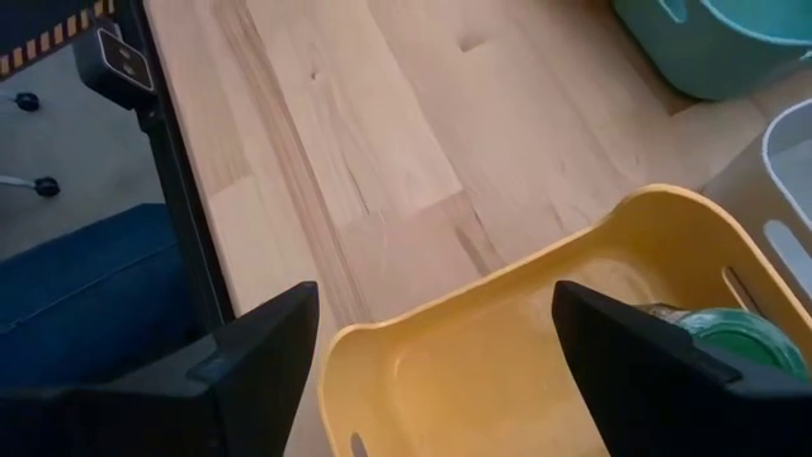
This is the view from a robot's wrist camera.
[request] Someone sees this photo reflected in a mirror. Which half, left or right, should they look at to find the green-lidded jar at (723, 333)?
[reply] Left
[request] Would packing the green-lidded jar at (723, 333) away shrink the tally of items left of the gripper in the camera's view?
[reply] No
